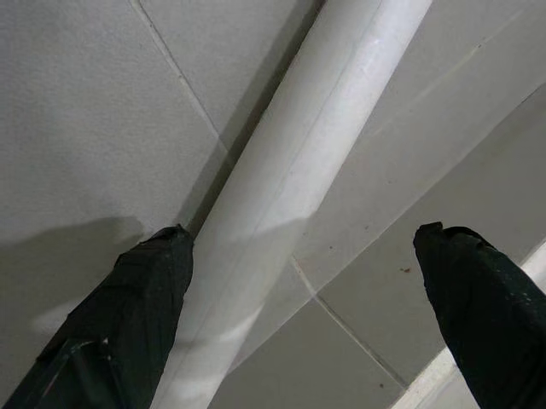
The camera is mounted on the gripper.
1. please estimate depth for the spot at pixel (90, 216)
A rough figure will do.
Around 12cm.
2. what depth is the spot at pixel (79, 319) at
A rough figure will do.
Around 6cm.
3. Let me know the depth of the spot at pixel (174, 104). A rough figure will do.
Around 13cm.
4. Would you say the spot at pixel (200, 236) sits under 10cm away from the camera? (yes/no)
No.
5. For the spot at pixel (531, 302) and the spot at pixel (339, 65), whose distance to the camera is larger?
The spot at pixel (339, 65).
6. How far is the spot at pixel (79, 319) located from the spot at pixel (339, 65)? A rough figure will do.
Around 12cm.
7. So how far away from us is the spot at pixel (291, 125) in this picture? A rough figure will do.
Around 13cm.
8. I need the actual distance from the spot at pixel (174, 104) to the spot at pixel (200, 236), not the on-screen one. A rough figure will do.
Around 5cm.
